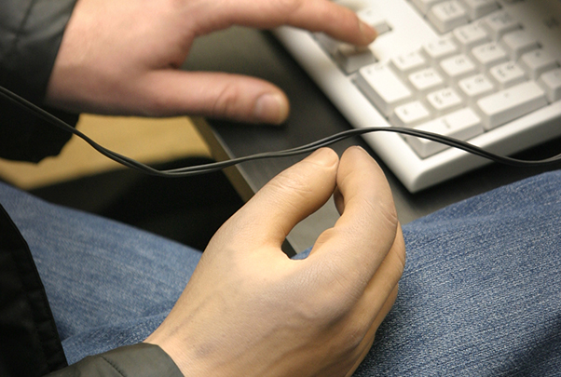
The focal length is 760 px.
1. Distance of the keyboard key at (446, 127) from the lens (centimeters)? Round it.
34 cm
